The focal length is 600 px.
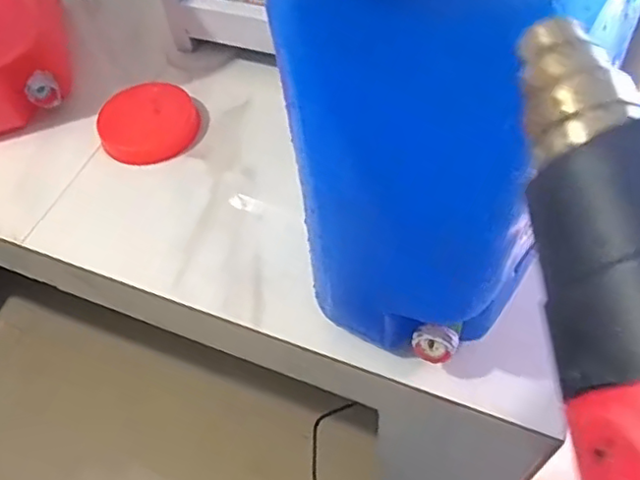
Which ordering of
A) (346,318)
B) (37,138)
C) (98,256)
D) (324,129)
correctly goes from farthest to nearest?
(37,138) > (98,256) > (346,318) > (324,129)

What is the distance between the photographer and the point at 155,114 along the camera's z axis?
2.432 ft

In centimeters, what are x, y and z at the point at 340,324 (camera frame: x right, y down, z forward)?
(2.0, 7.9, 56.7)

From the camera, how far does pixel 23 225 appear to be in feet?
2.276

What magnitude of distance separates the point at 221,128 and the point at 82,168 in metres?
0.177

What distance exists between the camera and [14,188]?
2.340 ft

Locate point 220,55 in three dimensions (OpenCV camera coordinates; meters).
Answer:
(-0.138, -0.256, 0.842)

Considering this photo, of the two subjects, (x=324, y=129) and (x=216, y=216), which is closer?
(x=324, y=129)

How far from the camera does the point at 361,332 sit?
1.836 feet

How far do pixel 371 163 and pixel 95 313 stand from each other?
1467mm

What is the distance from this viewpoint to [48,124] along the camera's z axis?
79.5 cm

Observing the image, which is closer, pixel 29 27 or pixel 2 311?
pixel 29 27

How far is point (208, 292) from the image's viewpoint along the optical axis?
635 mm

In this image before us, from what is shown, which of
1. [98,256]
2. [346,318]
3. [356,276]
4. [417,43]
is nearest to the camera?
[417,43]

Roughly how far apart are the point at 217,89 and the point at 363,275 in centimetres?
43.6

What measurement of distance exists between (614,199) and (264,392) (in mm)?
1347

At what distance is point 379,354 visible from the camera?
0.594 metres

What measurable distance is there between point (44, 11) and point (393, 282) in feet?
1.858

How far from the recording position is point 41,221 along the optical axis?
698mm

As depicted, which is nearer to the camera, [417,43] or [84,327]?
[417,43]

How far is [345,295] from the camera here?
535 mm

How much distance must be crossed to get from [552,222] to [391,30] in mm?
148

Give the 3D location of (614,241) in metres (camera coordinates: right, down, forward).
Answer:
(0.084, 0.000, 0.172)
